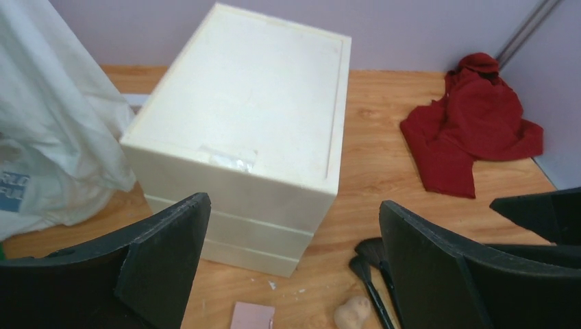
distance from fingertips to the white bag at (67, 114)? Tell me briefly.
About 8.3 inches from the white bag.
